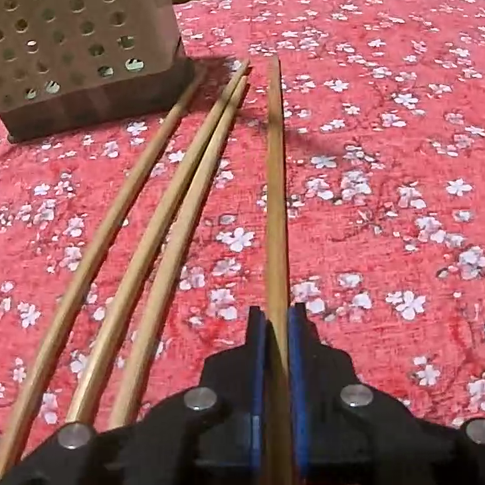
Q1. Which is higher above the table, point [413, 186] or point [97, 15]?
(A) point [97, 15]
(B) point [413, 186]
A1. (A) point [97, 15]

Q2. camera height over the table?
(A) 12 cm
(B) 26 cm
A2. (A) 12 cm

